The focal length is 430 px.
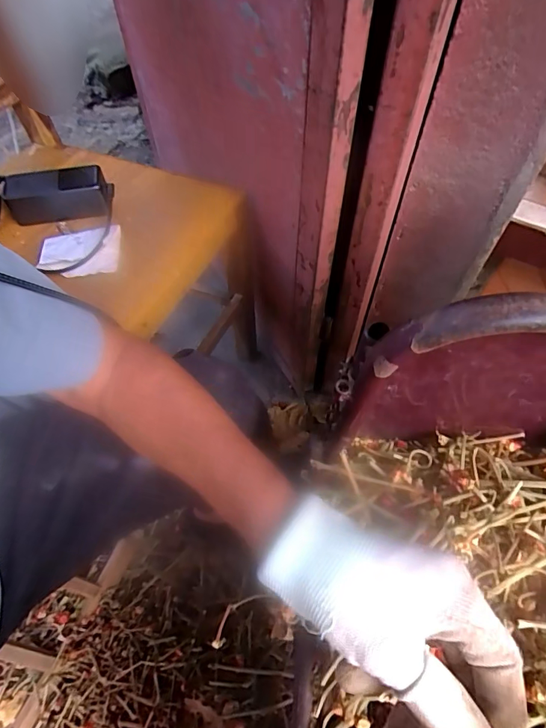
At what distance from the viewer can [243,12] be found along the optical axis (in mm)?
472

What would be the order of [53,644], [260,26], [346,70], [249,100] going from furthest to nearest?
[53,644]
[249,100]
[260,26]
[346,70]

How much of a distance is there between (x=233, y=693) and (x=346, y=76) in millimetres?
716

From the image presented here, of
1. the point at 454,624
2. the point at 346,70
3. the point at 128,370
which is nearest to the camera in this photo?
the point at 454,624

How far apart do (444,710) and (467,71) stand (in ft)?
1.707

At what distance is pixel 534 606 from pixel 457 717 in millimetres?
148

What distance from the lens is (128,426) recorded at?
0.335 metres

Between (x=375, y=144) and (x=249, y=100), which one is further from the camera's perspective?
(x=249, y=100)

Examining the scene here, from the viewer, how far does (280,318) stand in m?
0.825

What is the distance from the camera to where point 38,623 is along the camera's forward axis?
0.708 m

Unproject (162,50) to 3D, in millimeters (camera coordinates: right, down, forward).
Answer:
(-197, -558, 773)

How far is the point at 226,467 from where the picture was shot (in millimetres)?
267

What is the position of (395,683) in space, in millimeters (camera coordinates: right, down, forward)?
(55, 144, 189)

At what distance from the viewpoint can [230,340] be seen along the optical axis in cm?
80.0

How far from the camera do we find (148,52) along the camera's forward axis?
2.751 feet

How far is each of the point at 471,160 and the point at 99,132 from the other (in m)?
1.500

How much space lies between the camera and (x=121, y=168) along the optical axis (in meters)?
0.685

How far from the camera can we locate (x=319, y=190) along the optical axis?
1.661ft

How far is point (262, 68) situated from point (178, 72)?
1.047 feet

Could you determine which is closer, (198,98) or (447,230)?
(447,230)

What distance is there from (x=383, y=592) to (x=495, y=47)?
48.0 centimetres

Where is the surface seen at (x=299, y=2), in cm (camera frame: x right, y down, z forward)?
(2.4, -33.3, 39.8)

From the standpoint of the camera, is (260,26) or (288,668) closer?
(260,26)
